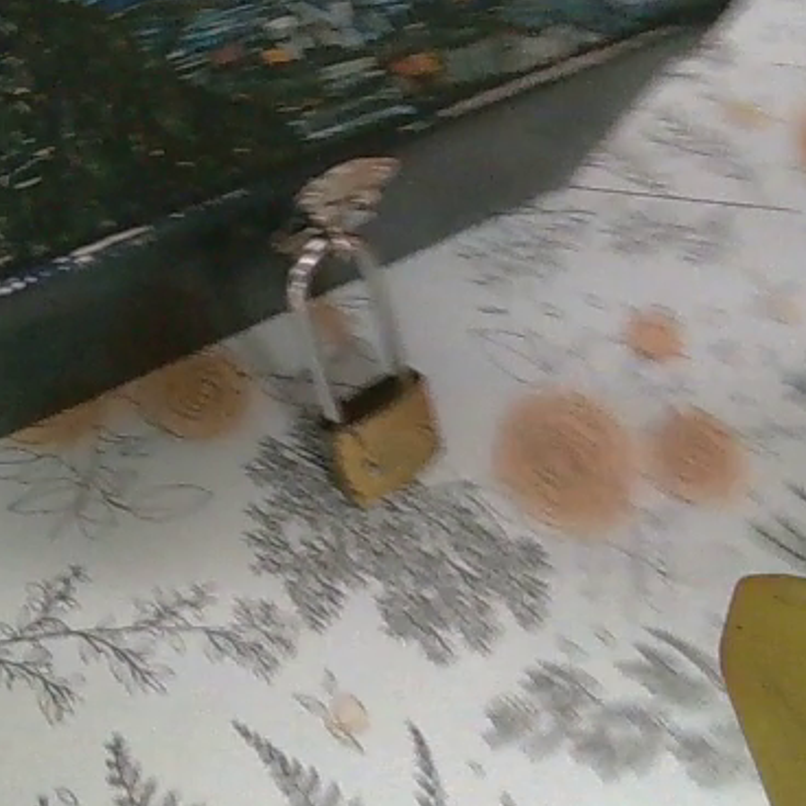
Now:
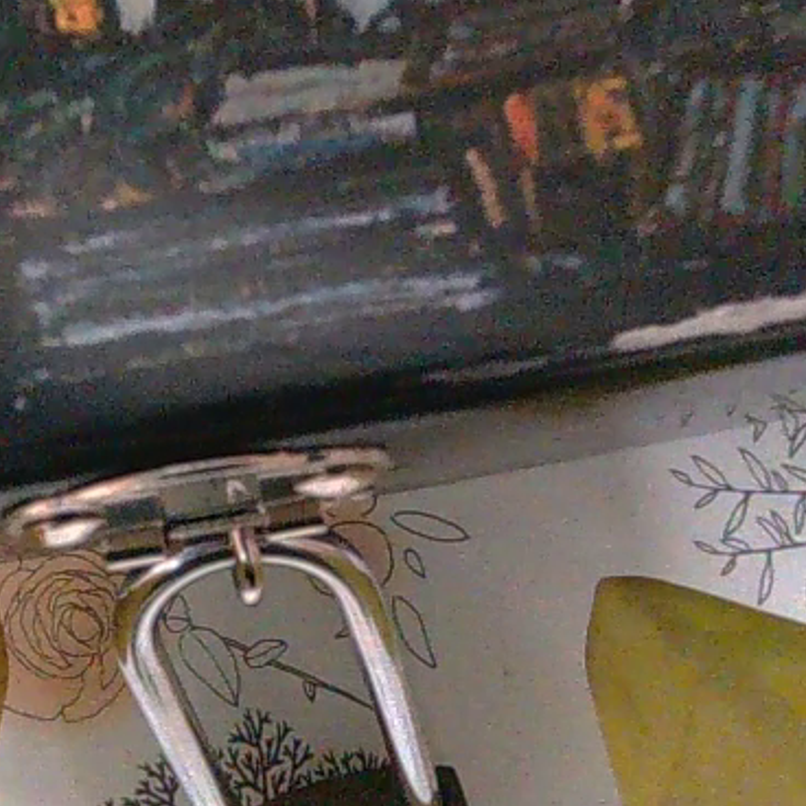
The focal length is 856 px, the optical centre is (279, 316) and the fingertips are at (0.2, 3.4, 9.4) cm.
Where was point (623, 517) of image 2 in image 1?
[441, 275]
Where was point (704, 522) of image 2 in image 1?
[473, 269]
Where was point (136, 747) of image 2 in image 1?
[255, 436]
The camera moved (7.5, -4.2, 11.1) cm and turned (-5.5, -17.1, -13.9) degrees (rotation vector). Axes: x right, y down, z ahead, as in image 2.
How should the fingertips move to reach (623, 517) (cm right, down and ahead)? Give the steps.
Match in image 1: (441, 275)
Lens distortion: small
Corrected for the turn = (441, 275) rotated by (5.5, 17.1, 13.9) degrees = (747, 262)
Disparity in y = 262 - 517 = -255 px
Pixels from centre = 262 - 316 = -54 px
Depth = (focal length * move down - pixels from centre * move ahead) / disparity = (856 * (-4.2) - (-54) * 11.1) / (-255) = (-3595.2 - (-599.4)) / (-255) = -2995.8 / (-255) = 11.7 cm
Right of the camera = (x - centre x) * depth / focal length = (623 - 279) * 11.7 / 856 = 4.7 cm
Down from the camera = (y - centre y) * depth / focal length = (517 - 316) * 11.7 / 856 = 2.7 cm
From the fingertips = (right, down, depth) - fingertips = (4.7, 2.7, 11.7) - (0.2, 3.4, 9.4) = (4.5, -0.7, 2.3) cm
If I closed now, would that point be between the fingertips? no
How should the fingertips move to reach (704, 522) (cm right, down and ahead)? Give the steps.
Match in image 1: (473, 269)
Lens distortion: small
Corrected for the turn = (473, 269) rotated by (5.5, 17.1, 13.9) degrees = (789, 263)
Disparity in y = 263 - 522 = -259 px
Pixels from centre = 263 - 316 = -53 px
Depth = (focal length * move down - pixels from centre * move ahead) / disparity = (856 * (-4.2) - (-53) * 11.1) / (-259) = (-3595.2 - (-588.3)) / (-259) = -3006.9 / (-259) = 11.6 cm
Right of the camera = (x - centre x) * depth / focal length = (704 - 279) * 11.6 / 856 = 5.8 cm
Down from the camera = (y - centre y) * depth / focal length = (522 - 316) * 11.6 / 856 = 2.8 cm
From the fingertips = (right, down, depth) - fingertips = (5.8, 2.8, 11.6) - (0.2, 3.4, 9.4) = (5.6, -0.6, 2.2) cm
If I closed now, would that point be between the fingertips? no
